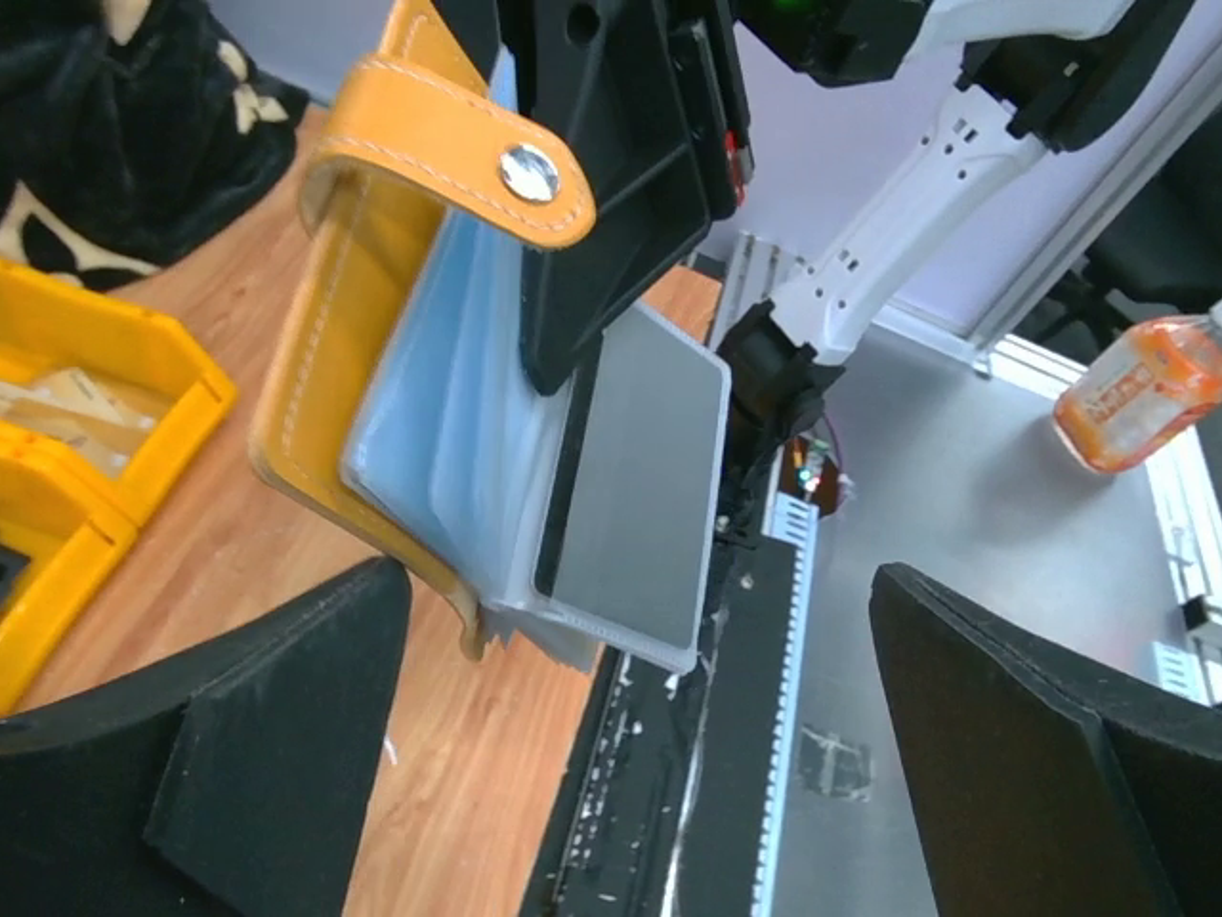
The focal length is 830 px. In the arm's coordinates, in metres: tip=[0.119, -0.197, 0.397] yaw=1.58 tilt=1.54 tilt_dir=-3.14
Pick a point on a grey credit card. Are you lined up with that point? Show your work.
Grey credit card: pixel (644, 476)
Going straight down, the gripper lands: below the image
Offset right in the image ≈ 0.010 m
Offset up in the image ≈ 0.049 m
Image right, in the arm's axes = (cos(yaw), sin(yaw)) = (cos(1.58), sin(1.58)) = (-0.009, 1.000)
Image up, in the arm's axes = (-sin(yaw), cos(yaw)) = (-1.000, -0.009)
Move = offset right * image right + offset up * image up = 0.010 * (-0.009, 1.000) + 0.049 * (-1.000, -0.009) = (-0.049, 0.010) m
Target = tip + move = (0.119, -0.197) + (-0.049, 0.010) = (0.070, -0.187) m
Distance to move = sqrt((-0.049)^2 + 0.010^2) = 0.050 m
Lined up (within 0.02 m)? 0.050 >= 0.02, so no
